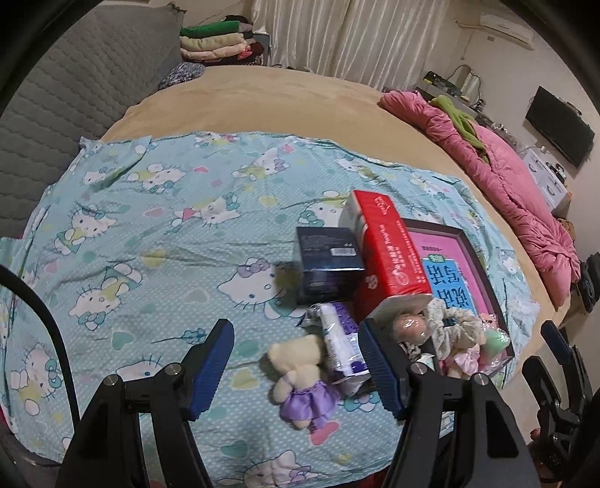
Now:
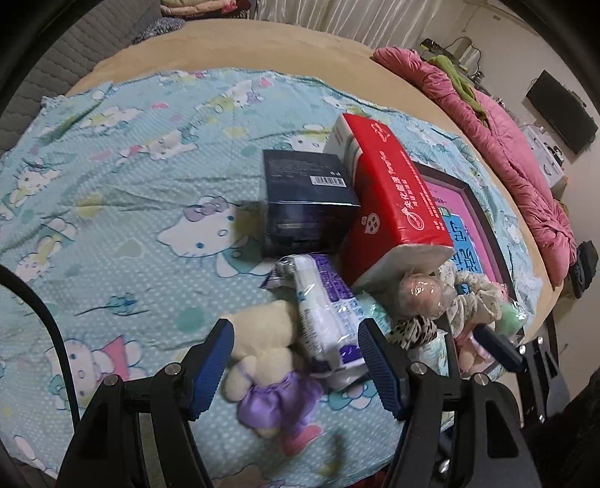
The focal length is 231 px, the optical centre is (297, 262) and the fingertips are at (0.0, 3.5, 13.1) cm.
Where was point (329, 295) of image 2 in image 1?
[344, 330]
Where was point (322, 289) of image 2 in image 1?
[340, 326]
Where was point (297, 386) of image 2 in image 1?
[323, 390]
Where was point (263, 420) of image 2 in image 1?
[299, 414]
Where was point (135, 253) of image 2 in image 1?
[202, 299]
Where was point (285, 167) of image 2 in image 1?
[313, 242]
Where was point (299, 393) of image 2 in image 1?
[324, 395]
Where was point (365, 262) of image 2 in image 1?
[368, 308]
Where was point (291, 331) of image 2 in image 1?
[319, 354]
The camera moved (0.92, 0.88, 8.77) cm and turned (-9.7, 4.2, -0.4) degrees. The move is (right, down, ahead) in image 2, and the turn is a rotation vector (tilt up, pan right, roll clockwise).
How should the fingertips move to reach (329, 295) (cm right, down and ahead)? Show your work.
Same point in image 1: (344, 330)
Lens distortion: small
With the camera's turn undone = (344, 330) rotated by (9.7, -4.2, 0.4) degrees = (325, 289)
Disparity in y = 289 - 295 = -6 px, too small to triangulate
Depth by eye: about 16.3 cm
Right of the camera = (x - centre x) * depth / focal length = (329 - 297) * 16.3 / 231 = 2.3 cm
Down from the camera = (y - centre y) * depth / focal length = (295 - 262) * 16.3 / 231 = 2.3 cm
From the fingertips = (right, down, depth) - fingertips = (2.3, 2.3, 16.3) - (0.0, 3.5, 13.1) = (2.3, -1.2, 3.2) cm
Between the fingers? no
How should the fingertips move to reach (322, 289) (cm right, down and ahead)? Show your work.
Same point in image 1: (340, 326)
Lens distortion: small
With the camera's turn undone = (340, 326) rotated by (9.7, -4.2, 0.4) degrees = (321, 285)
Disparity in y = 285 - 289 = -4 px, too small to triangulate
Depth by eye: about 16.5 cm
Right of the camera = (x - centre x) * depth / focal length = (322 - 297) * 16.5 / 231 = 1.8 cm
Down from the camera = (y - centre y) * depth / focal length = (289 - 262) * 16.5 / 231 = 1.9 cm
From the fingertips = (right, down, depth) - fingertips = (1.8, 1.9, 16.5) - (0.0, 3.5, 13.1) = (1.8, -1.6, 3.4) cm
Between the fingers? no
